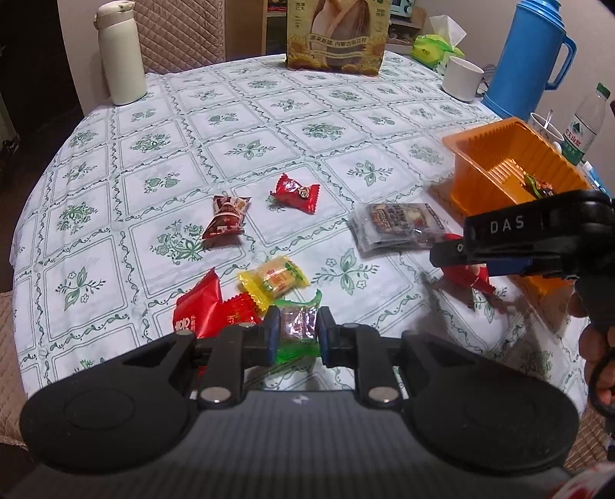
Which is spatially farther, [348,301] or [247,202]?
[247,202]

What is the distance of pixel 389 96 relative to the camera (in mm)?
430

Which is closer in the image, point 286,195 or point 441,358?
point 441,358

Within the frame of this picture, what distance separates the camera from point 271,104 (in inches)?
14.54

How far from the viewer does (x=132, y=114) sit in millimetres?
344

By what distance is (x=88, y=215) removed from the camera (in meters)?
0.227

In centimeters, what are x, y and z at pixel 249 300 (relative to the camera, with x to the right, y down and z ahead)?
(-3.3, 3.8, 18.4)

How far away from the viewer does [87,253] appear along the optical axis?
20.1 cm

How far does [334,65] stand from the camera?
0.469 metres

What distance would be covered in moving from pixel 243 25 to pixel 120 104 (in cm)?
78.0

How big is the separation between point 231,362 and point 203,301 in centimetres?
9.5

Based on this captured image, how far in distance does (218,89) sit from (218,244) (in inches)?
12.08

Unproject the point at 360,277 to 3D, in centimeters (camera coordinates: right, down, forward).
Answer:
(4.6, 2.6, 21.2)

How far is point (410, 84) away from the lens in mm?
497

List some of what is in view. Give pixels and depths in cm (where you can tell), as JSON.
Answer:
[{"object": "snack box", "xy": [336, 34], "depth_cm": 41.0}, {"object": "white bottle", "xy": [121, 50], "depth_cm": 29.9}, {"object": "blue thermos", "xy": [527, 57]}, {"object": "dark clear packet", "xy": [399, 222]}, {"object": "brown-red candy", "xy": [227, 214], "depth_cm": 21.9}, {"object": "small green-wrapped brown candy", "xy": [298, 324], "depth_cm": 13.5}]

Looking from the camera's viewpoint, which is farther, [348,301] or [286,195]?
[286,195]

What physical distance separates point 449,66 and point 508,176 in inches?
11.77

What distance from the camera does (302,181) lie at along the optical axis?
27.0 centimetres
